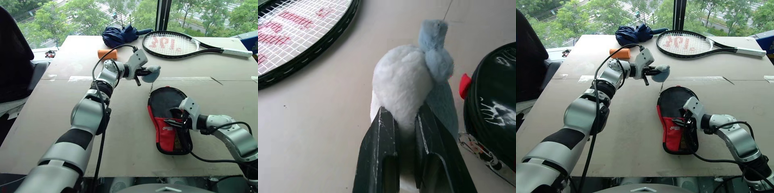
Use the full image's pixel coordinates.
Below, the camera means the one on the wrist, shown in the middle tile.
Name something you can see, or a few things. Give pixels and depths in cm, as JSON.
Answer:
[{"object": "fish charm", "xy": [409, 86], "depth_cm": 7.3}]

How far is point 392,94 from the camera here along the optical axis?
7.4cm

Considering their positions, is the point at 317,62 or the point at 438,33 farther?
the point at 317,62

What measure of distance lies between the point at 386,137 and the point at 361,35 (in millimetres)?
233

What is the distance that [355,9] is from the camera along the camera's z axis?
0.995ft

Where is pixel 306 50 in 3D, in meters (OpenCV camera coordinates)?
(-0.123, -0.073, 0.237)

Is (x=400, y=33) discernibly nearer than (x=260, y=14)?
Yes

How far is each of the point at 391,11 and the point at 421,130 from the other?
280mm

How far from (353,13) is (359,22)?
0.103 feet

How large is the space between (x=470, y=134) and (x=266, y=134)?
0.21 meters

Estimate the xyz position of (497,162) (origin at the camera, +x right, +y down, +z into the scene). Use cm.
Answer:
(9.1, 5.3, 12.9)

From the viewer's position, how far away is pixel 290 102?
19.7cm

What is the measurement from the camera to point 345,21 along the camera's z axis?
27.9 cm

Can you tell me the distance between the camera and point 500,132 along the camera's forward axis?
133mm

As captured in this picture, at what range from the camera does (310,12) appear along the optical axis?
1.018 feet

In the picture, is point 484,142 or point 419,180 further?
point 484,142

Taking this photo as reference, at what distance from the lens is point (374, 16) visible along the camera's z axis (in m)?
0.28

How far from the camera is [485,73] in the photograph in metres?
0.16
